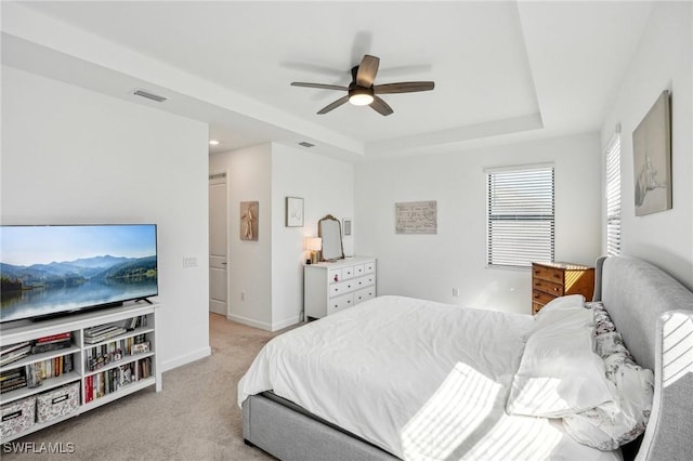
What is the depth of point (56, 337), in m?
2.32
